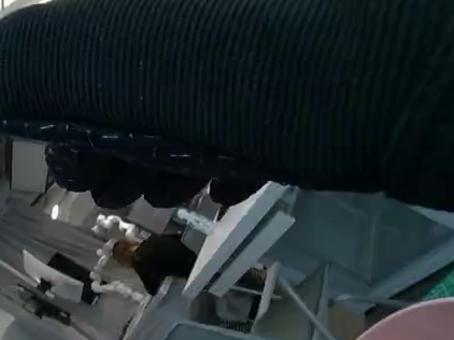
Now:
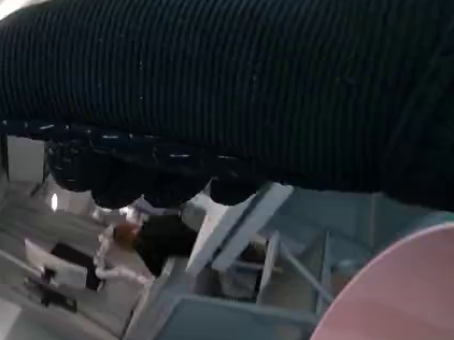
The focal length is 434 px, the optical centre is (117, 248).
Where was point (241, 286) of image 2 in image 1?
[237, 311]
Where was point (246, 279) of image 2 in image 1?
[242, 304]
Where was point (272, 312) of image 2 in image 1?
out of view
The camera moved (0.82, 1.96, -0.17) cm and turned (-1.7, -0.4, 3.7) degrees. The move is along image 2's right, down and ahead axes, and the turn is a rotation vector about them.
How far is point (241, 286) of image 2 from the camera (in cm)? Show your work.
Match in image 1: (237, 311)
Lens distortion: small
With the camera's turn undone = (237, 311) rotated by (1.7, 0.4, -3.7) degrees = (243, 290)
Shift in y = 290 − 286 = 4 px, too small to triangulate
Estimated depth ≈ 292.9 cm
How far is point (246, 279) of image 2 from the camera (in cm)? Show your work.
Match in image 1: (242, 304)
Lens distortion: small
With the camera's turn undone = (242, 304) rotated by (1.7, 0.4, -3.7) degrees = (248, 283)
Shift in y = 283 − 279 = 4 px, too small to triangulate
Estimated depth ≈ 293.1 cm
